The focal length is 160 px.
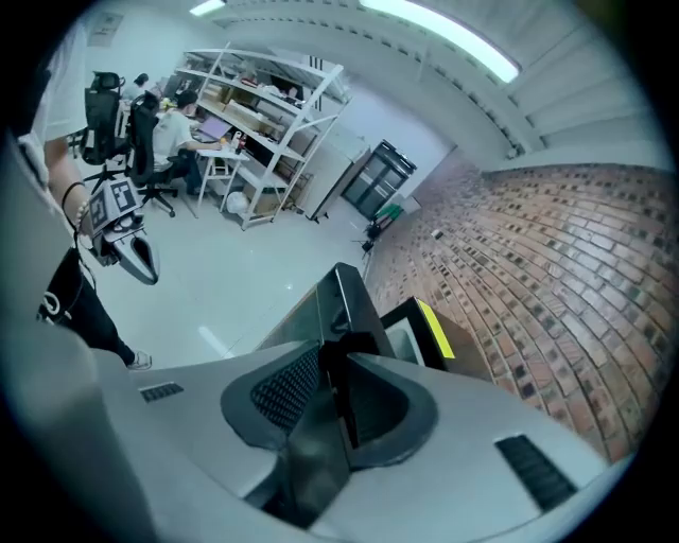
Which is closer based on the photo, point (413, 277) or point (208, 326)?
point (208, 326)

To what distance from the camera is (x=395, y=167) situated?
433.5 centimetres

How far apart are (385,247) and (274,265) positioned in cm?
228.7

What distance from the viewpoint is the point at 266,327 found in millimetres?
1256

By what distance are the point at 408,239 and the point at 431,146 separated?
3.649 metres

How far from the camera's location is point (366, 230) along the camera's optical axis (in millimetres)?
4992

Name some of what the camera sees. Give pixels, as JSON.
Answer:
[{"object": "seated person", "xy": [171, 116]}]

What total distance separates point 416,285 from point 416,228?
1447 millimetres

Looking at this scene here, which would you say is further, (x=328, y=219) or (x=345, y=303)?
(x=328, y=219)

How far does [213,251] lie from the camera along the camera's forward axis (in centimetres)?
135.5

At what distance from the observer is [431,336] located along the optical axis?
159 mm

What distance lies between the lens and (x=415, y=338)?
6.86 inches

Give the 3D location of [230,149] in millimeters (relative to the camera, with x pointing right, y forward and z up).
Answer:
(-1112, 1281, 1211)

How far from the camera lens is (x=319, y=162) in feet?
8.612

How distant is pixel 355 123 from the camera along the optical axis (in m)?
3.796

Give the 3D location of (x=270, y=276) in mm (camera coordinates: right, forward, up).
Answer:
(-718, 1650, -131)

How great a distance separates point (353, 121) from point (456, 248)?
488.5 cm

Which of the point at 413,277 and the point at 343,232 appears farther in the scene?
the point at 343,232
